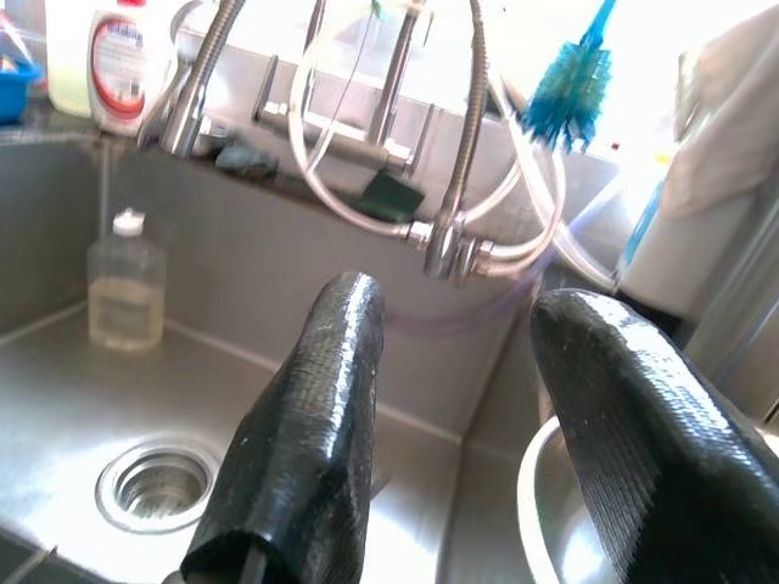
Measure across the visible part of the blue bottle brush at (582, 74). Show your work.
Physical span: about 4.2 cm
Edge pixels: (554, 60), (606, 86)
Span in pixels = sqrt((606 - 554)^2 + (86 - 60)^2) = 58 px
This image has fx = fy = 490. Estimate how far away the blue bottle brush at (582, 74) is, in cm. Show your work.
Depth = focal length * physical span / span in pixels = 490 * 4.2 / 58 = 35.5 cm
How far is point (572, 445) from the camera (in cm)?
8.2
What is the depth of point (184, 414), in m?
0.52
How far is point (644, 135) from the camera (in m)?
0.47
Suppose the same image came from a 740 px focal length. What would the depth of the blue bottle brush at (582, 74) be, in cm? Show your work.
Depth = focal length * physical span / span in pixels = 740 * 4.2 / 58 = 53.6 cm
